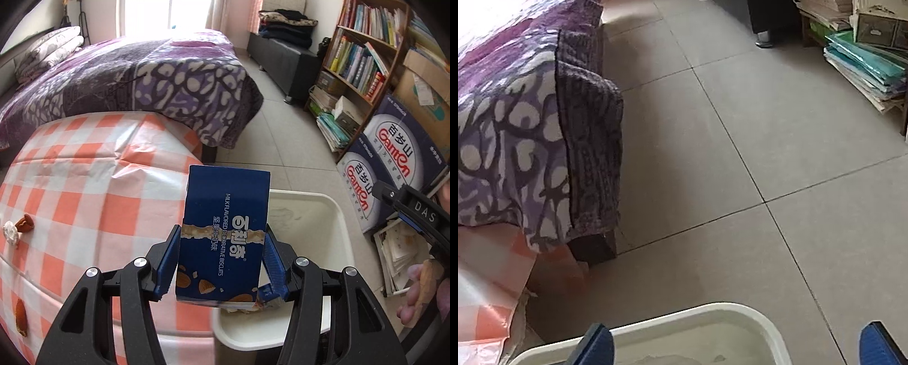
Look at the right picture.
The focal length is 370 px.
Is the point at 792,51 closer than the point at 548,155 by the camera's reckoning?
No

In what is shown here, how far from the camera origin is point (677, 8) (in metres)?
1.568

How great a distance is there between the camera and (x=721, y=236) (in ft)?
1.978

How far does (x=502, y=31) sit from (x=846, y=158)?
0.764 m

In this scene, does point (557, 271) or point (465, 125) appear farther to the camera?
point (557, 271)

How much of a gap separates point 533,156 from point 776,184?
1.382ft

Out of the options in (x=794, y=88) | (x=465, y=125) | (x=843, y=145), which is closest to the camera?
(x=465, y=125)

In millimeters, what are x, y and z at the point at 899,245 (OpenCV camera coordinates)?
(333, 92, 496)

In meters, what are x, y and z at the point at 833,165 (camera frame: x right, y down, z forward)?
(0.278, -0.037, 0.650)

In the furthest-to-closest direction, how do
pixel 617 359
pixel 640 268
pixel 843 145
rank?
pixel 843 145, pixel 640 268, pixel 617 359

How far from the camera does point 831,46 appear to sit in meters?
0.742

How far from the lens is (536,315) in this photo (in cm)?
58.6

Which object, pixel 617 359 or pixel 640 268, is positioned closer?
pixel 617 359

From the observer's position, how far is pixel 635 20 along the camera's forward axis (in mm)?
1595

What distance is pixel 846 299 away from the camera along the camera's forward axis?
1.524 ft

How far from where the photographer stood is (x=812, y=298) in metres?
0.481

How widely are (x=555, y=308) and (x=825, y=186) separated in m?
0.520

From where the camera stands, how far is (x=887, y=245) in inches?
19.79

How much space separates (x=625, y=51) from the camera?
1315 mm

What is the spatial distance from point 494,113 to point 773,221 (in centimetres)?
45.3

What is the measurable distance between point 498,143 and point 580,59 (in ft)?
0.671

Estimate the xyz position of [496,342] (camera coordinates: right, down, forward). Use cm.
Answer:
(-17.5, 13.7, 28.3)

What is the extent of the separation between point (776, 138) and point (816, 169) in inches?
4.83
